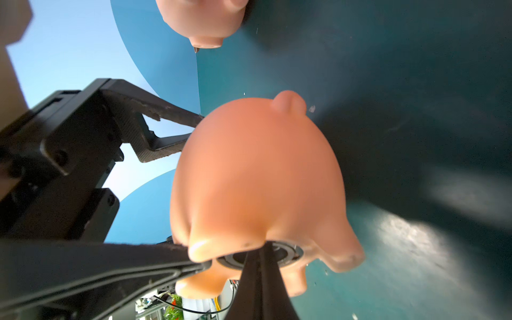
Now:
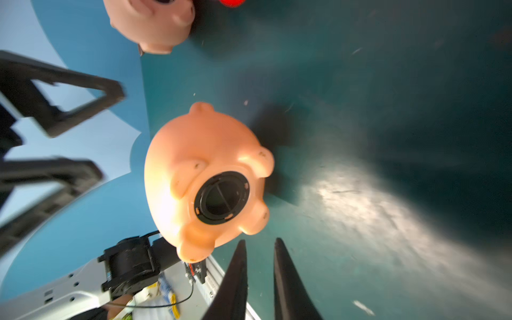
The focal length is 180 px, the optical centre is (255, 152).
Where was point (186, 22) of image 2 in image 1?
[238, 6]
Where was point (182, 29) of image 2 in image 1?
[233, 16]
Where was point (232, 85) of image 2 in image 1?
[292, 81]
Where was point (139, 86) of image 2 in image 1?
[194, 85]
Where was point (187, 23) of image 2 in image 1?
[239, 7]
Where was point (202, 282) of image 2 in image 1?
hidden
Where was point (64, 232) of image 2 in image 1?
[130, 213]
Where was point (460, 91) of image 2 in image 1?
out of view
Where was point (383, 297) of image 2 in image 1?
out of view
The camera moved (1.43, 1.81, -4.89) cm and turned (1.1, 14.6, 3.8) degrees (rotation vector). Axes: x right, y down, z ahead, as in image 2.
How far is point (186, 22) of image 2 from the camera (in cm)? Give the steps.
In image 1: (238, 6)
Lens distortion: small, but non-square pixels can throw off triangulation
Depth ≈ 23.4 cm
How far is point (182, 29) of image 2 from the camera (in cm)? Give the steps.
In image 1: (233, 16)
Lens distortion: small, but non-square pixels can throw off triangulation
Depth ≈ 24.1 cm
